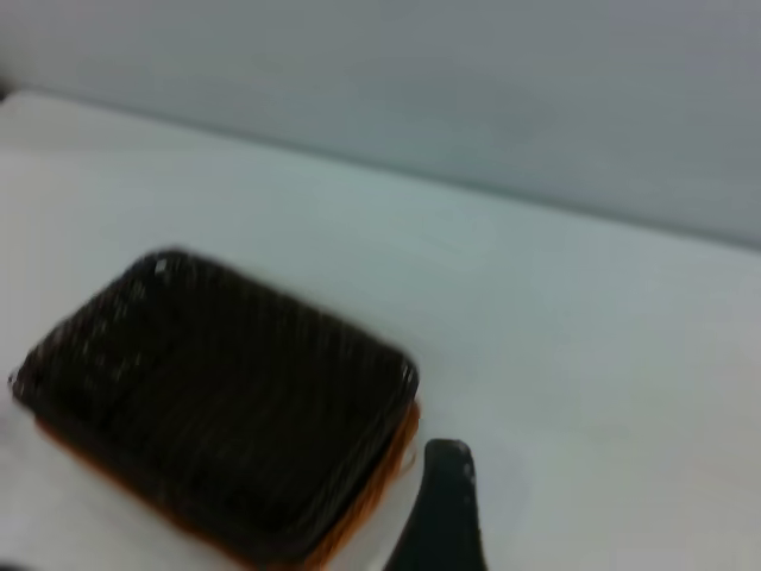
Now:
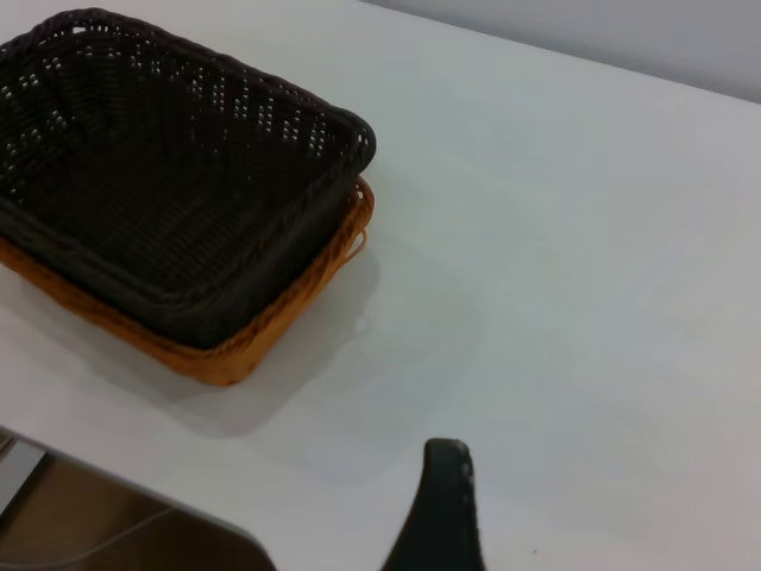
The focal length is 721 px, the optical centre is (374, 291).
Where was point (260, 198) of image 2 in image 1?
[321, 393]
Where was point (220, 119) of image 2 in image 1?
[284, 336]
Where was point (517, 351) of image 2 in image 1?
[556, 526]
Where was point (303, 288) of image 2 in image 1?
[366, 502]
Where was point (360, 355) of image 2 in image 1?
hidden
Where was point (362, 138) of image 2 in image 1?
[406, 374]
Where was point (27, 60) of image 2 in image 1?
[122, 301]
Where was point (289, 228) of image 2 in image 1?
[352, 468]
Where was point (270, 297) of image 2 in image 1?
[339, 513]
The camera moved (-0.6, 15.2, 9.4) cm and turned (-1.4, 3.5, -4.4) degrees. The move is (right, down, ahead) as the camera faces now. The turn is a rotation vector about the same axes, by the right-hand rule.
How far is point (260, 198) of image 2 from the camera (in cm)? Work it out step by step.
In image 1: (321, 393)
Lens distortion: small
Corrected for the turn = (321, 393) rotated by (1.4, -3.5, 4.4) degrees = (270, 370)
Disparity in y = 370 - 198 = 172 px
Pixels from centre = 370 - 291 = 79 px
Depth = (focal length * move down - pixels from centre * move ahead) / disparity = (721 * 15.2 - 79 * 9.4) / 172 = (10959.2 - 742.6) / 172 = 10216.6 / 172 = 59.4 cm
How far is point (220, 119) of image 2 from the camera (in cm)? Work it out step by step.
In image 1: (284, 336)
Lens distortion: small
Corrected for the turn = (284, 336) rotated by (1.4, -3.5, 4.4) degrees = (236, 310)
Disparity in y = 310 - 119 = 191 px
Pixels from centre = 310 - 291 = 19 px
Depth = (focal length * move down - pixels from centre * move ahead) / disparity = (721 * 15.2 - 19 * 9.4) / 191 = (10959.2 - 178.6) / 191 = 10780.6 / 191 = 56.4 cm
